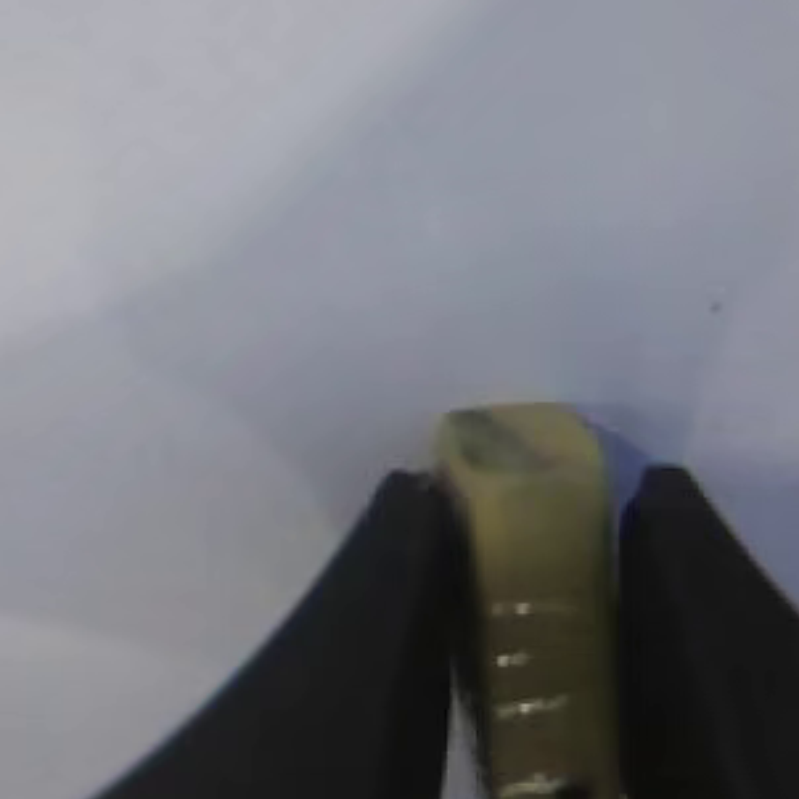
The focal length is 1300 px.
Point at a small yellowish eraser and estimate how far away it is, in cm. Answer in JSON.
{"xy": [530, 657], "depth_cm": 10.4}
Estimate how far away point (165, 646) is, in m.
0.12
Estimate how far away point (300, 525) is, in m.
0.12
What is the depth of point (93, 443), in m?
0.12
